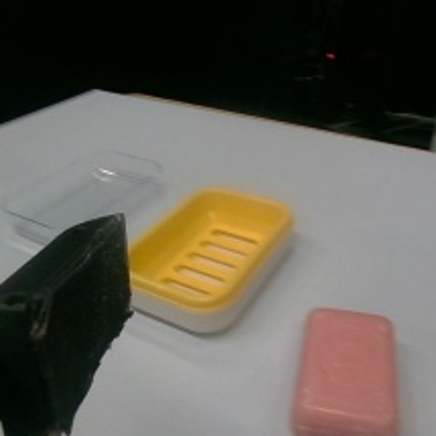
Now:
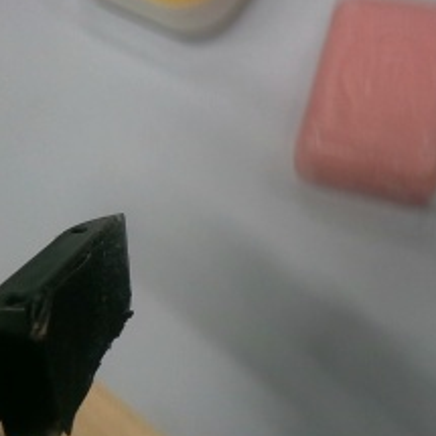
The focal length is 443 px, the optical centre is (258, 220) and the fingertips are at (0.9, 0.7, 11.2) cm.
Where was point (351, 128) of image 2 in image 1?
[331, 393]
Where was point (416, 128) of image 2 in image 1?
[375, 392]
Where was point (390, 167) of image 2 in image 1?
[363, 420]
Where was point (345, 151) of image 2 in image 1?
[329, 409]
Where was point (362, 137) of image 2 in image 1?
[339, 399]
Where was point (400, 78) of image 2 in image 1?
[358, 358]
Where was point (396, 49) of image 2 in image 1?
[352, 340]
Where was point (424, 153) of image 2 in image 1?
[385, 410]
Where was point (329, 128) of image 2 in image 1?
[315, 393]
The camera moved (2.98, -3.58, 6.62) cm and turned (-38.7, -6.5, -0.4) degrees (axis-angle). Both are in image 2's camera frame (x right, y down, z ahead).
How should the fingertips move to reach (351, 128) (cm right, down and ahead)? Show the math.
In image 1: (331, 393)
Lens distortion: small
With the camera's turn undone = (331, 393) rotated by (38.7, 6.5, 0.4) degrees = (383, 82)
Disparity in y = 82 - 128 = -46 px
Pixels from centre = 82 - 220 = -138 px
Depth = (focal length · move down - pixels from centre · move ahead) / disparity = (443 · (-3.58) - (-138) · 6.62) / (-46) = (-1585.94 - (-913.56)) / (-46) = -672.38 / (-46) = 14.6 cm
Right of the camera = (x - centre x) · depth / focal length = (351 - 258) · 14.6 / 443 = 3.1 cm
Down from the camera = (y - centre y) · depth / focal length = (128 - 220) · 14.6 / 443 = -3.0 cm
Offset = (right, down, depth) - fingertips = (3.1, -3.0, 14.6) - (0.9, 0.7, 11.2) = (2.2, -3.7, 3.4) cm
Between the fingers? no
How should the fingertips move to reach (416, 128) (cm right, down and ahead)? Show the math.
In image 1: (375, 392)
Lens distortion: small
With the camera's turn undone = (375, 392) rotated by (38.7, 6.5, 0.4) degrees = (429, 82)
Disparity in y = 82 - 128 = -46 px
Pixels from centre = 82 - 220 = -138 px
Depth = (focal length · move down - pixels from centre · move ahead) / disparity = (443 · (-3.58) - (-138) · 6.62) / (-46) = (-1585.94 - (-913.56)) / (-46) = -672.38 / (-46) = 14.6 cm
Right of the camera = (x - centre x) · depth / focal length = (416 - 258) · 14.6 / 443 = 5.2 cm
Down from the camera = (y - centre y) · depth / focal length = (128 - 220) · 14.6 / 443 = -3.0 cm
Offset = (right, down, depth) - fingertips = (5.2, -3.0, 14.6) - (0.9, 0.7, 11.2) = (4.3, -3.7, 3.4) cm
Between the fingers? no
